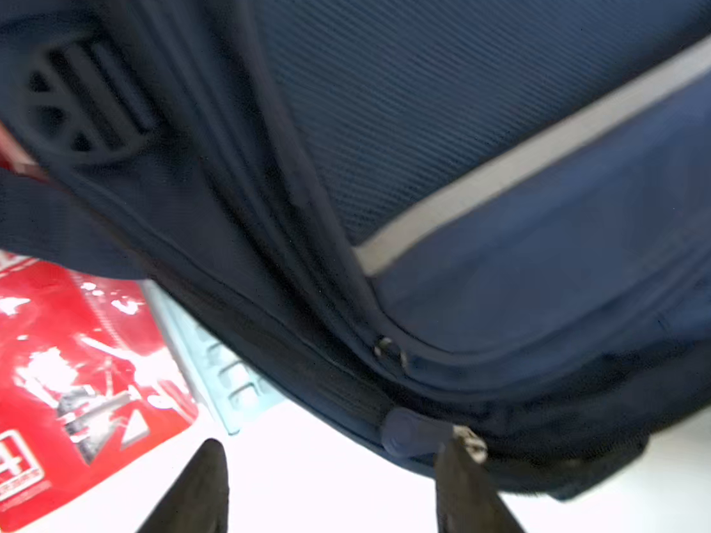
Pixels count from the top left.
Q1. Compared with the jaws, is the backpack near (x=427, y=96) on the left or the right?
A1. Right.

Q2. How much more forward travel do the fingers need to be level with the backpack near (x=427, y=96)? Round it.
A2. 3 in.

